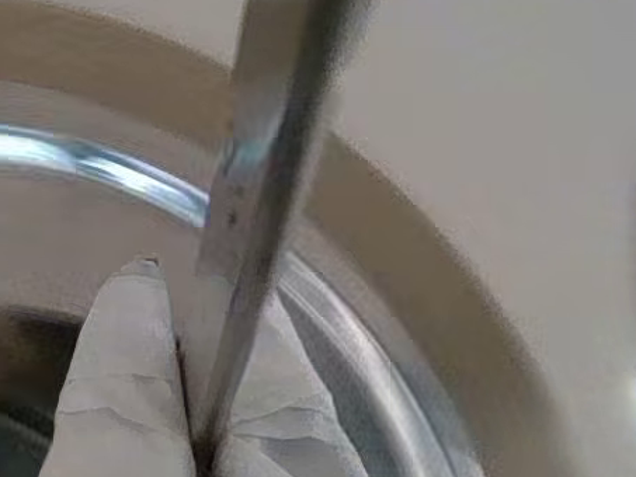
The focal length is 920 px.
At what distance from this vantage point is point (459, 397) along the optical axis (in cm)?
26.4

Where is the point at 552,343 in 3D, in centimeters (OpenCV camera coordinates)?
(6.6, 3.2, 28.9)

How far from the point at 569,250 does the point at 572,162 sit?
0.032 m

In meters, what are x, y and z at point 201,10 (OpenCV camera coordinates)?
(-0.036, -0.068, 0.281)

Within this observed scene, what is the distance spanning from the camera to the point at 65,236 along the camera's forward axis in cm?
22.8

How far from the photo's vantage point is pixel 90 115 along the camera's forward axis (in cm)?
24.5

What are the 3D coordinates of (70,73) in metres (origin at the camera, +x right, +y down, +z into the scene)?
(-0.068, -0.046, 0.248)

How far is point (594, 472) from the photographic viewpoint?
10.81 inches

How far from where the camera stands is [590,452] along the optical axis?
0.277 meters

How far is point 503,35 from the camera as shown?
332 millimetres

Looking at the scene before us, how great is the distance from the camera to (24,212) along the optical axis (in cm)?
22.5

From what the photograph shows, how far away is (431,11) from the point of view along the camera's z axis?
12.72 inches

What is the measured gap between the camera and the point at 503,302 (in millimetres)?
288

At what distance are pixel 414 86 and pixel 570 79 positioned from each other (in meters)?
0.061

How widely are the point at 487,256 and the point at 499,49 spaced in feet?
0.251

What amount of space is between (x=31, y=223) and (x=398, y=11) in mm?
149
